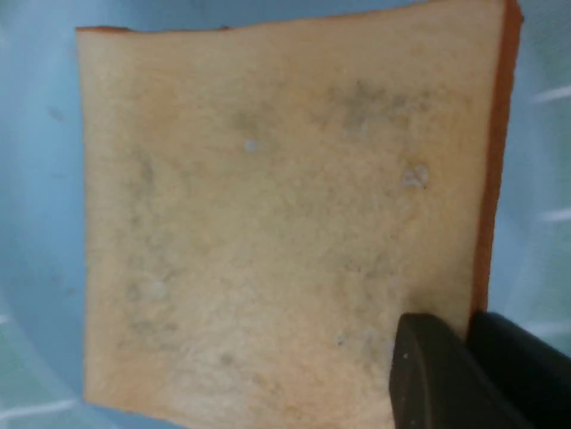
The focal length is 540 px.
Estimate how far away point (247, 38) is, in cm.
12.1
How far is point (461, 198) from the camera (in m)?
0.11
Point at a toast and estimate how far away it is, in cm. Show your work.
Location: (273, 208)
Opposite edges: (86, 221), (495, 212)
Size in the image = sqrt((495 - 86)**2 + (221 - 212)**2) = 409 px
Physical size ~ 9.4 cm
Distance from the camera = focal length * physical size / size in the image = 540 * 9.4 / 409 = 12.4 cm
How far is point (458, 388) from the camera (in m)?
0.09
